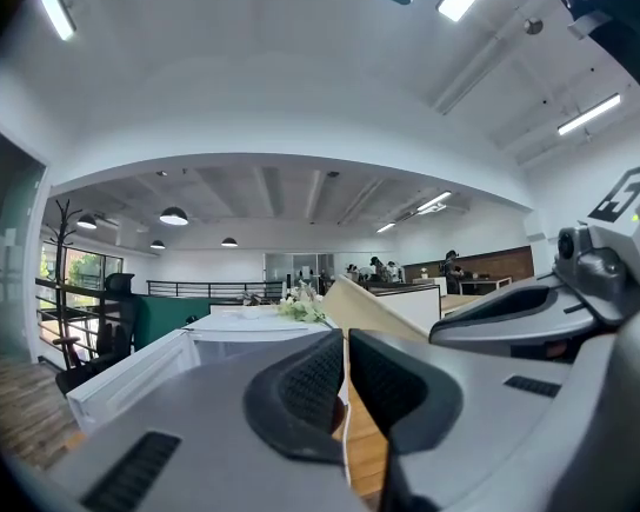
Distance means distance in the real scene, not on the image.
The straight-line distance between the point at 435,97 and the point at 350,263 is 4.57 m.
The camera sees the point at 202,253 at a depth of 5.27 m.
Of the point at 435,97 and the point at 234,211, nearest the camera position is the point at 435,97.
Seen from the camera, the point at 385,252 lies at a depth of 5.56 m.
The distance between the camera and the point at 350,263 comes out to 5.41 m.
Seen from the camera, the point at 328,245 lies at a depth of 5.60 m.
